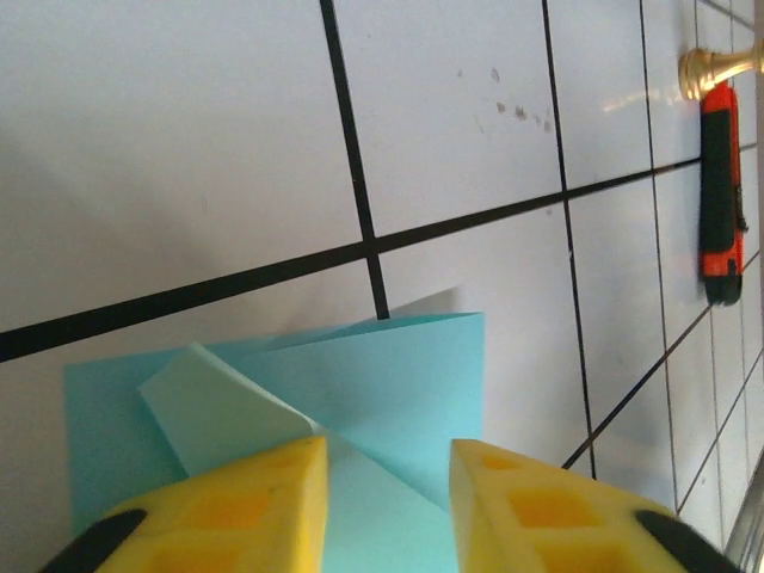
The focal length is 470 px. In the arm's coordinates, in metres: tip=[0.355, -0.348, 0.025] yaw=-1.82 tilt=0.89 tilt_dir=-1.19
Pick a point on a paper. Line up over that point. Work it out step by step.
Paper: pixel (394, 382)
Where the gripper would land: (345, 446)
Gap right in the image ≈ 0.014 m
Gap up in the image ≈ 0.012 m
Image right, in the arm's axes = (cos(yaw), sin(yaw)) = (cos(-1.82), sin(-1.82)) = (-0.247, -0.969)
Image up, in the arm's axes = (-sin(yaw), cos(yaw)) = (0.969, -0.247)
Move = gap right × image right + gap up × image up = 0.014 × (-0.247, -0.969) + 0.012 × (0.969, -0.247) = (0.008, -0.017) m
Goal = tip + move = (0.355, -0.348) + (0.008, -0.017) = (0.363, -0.365) m
Distance to move = √(0.008² + (-0.017)²) = 0.019 m
Already lined up (within 0.02 m)? 0.019 < 0.02, so yes
